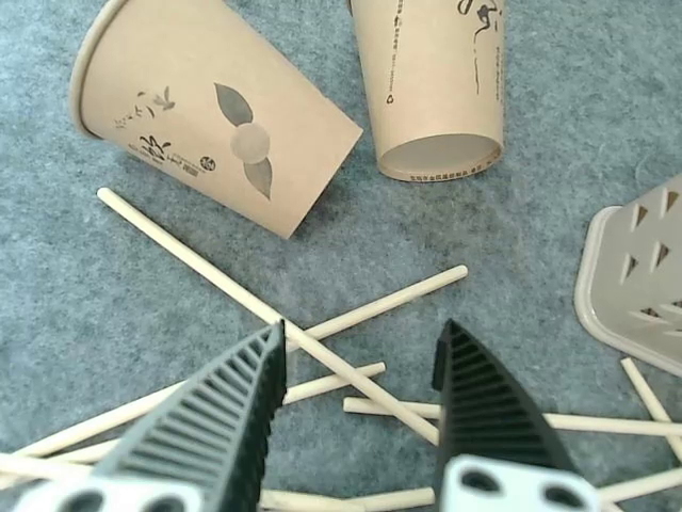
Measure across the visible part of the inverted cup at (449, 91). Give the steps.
Real size: about 5.1 cm
Opposite edges: (366, 91), (503, 91)
Size in pixels = 503 - 366 = 137 px
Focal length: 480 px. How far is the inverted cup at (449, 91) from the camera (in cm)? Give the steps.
Distance = focal length * real size / size in pixels = 480 * 5.1 / 137 = 17.9 cm
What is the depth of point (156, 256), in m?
0.186
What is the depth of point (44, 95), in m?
0.197
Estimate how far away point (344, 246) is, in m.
0.197
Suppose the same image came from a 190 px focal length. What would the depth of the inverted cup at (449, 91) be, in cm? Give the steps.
Distance = focal length * real size / size in pixels = 190 * 5.1 / 137 = 7.1 cm
